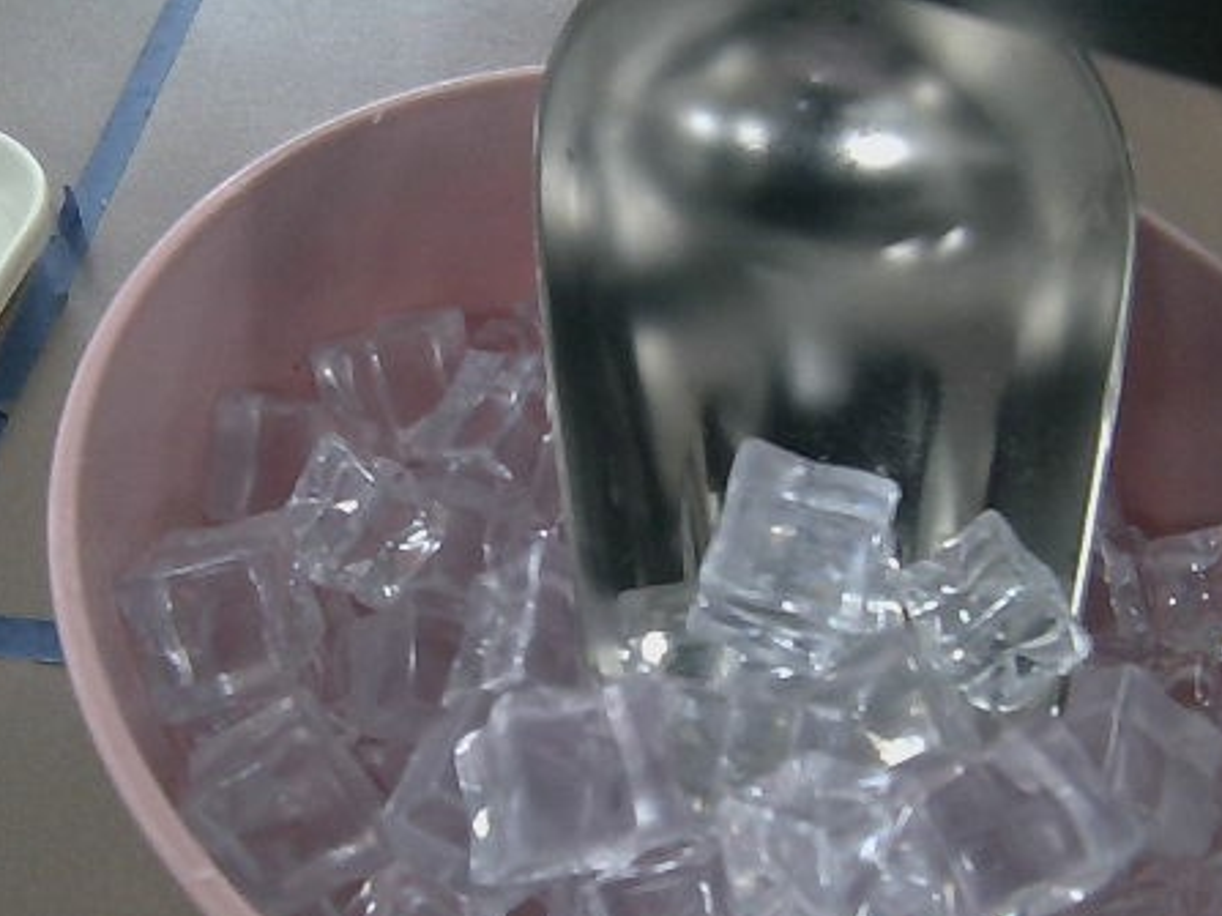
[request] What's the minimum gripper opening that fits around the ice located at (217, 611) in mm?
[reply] 27 millimeters
